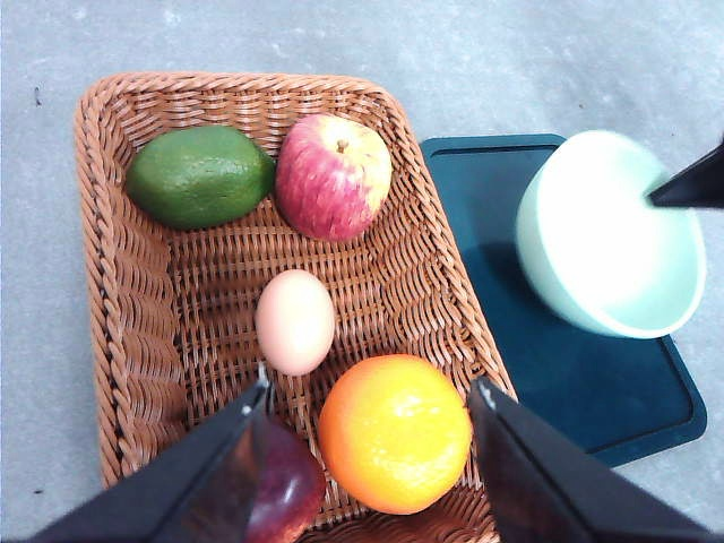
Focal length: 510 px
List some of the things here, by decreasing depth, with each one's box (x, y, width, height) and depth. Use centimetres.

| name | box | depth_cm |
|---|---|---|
| light green bowl | [516, 131, 190, 207] | 40.0 |
| dark blue tray | [422, 135, 284, 331] | 36.9 |
| brown wicker basket | [75, 72, 437, 470] | 29.9 |
| red apple | [275, 114, 116, 127] | 29.2 |
| green avocado | [126, 126, 149, 104] | 28.7 |
| brown egg | [255, 269, 80, 107] | 27.7 |
| orange fruit | [318, 354, 154, 160] | 24.5 |
| red apple | [244, 419, 82, 124] | 22.7 |

